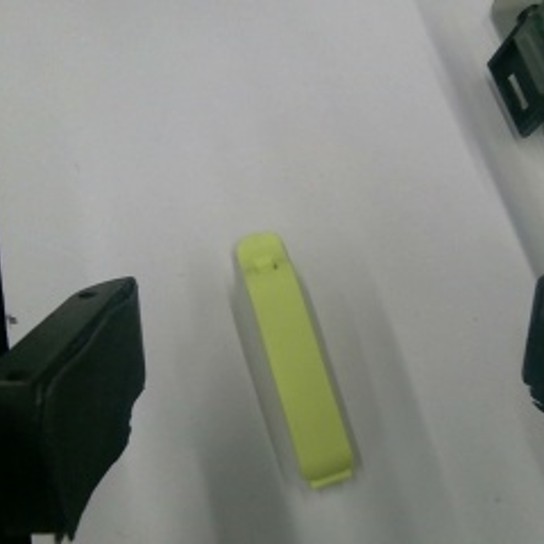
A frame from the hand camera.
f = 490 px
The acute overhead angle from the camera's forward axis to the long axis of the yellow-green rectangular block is 13 deg.
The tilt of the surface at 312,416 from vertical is 88 deg.
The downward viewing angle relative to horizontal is 74 deg.
